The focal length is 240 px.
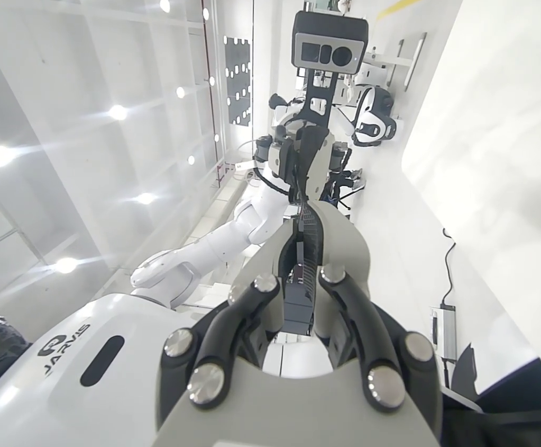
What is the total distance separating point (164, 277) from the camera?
588 mm

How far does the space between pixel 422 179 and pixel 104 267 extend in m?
6.094

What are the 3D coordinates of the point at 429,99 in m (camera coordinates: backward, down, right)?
(-0.498, -0.289, 0.374)

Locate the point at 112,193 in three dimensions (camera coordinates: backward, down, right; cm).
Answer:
(-510.0, -60.7, -307.0)

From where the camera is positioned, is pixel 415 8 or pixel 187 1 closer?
pixel 415 8

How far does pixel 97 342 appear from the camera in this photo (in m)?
0.400

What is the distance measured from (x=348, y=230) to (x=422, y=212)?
1937mm

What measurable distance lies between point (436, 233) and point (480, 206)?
54.73 inches

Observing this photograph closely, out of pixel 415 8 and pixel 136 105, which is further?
pixel 136 105

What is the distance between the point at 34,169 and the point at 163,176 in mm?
2264

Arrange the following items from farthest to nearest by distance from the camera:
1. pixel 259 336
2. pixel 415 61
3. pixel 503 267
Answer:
pixel 415 61
pixel 503 267
pixel 259 336

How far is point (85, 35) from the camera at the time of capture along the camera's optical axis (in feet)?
13.930

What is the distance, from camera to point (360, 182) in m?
3.523

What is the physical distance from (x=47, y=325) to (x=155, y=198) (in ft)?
9.586

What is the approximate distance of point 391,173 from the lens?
236.0 centimetres

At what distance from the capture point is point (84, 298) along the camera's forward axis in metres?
5.020

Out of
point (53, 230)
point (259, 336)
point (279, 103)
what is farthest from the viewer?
point (53, 230)

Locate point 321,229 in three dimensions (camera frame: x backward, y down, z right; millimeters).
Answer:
(-103, 3, 24)

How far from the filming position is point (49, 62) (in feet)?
12.964

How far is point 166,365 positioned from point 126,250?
6.319 m

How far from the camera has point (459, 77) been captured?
0.401 meters

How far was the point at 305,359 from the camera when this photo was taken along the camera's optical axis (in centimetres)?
40.8

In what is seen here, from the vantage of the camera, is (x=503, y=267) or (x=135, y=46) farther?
(x=135, y=46)
